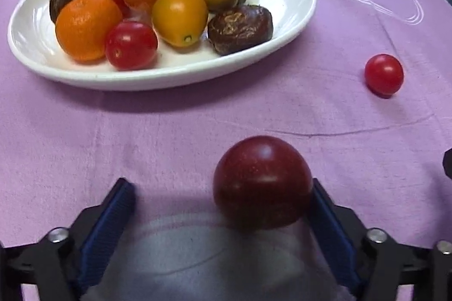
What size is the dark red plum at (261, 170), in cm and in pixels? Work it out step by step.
Physical size ≈ 3.7 cm
Opposite edges: (260, 135), (265, 229)
Size in pixels = √((265 − 260)² + (229 − 135)²) = 94 px
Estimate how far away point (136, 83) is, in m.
0.120
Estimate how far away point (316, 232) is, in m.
0.094
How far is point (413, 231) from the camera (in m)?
0.106
